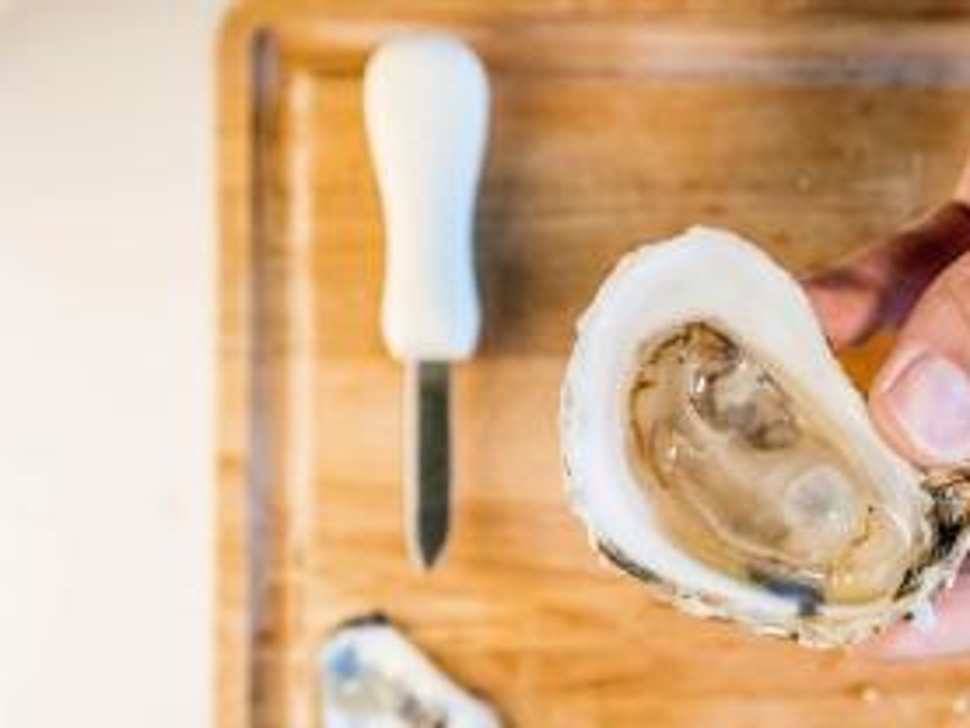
Depth reading at the metal blade at column 425, row 460? Answer in centimetres. Answer: Approximately 97.0 centimeters.
I'd like to know the distance between point column 884, row 162 and the metal blade at column 425, row 460. Answer in centimetres. Answer: Approximately 18.4 centimeters.
What is the depth value of point column 667, row 449? Answer in centimetres. Answer: Approximately 82.2 centimeters.
How far is point column 884, row 162 from where the picture was taken? Answer in centimetres. Answer: Approximately 99.9 centimeters.
How far is it from point column 667, row 449 over to point column 863, row 166? Answer in centimetres. Answer: Approximately 20.6 centimeters.
depth from camera for point column 810, row 540
Answer in centimetres. Answer: Approximately 82.8 centimeters.
Estimate depth: point column 863, row 166. Answer in centimetres. Answer: Approximately 99.8 centimeters.
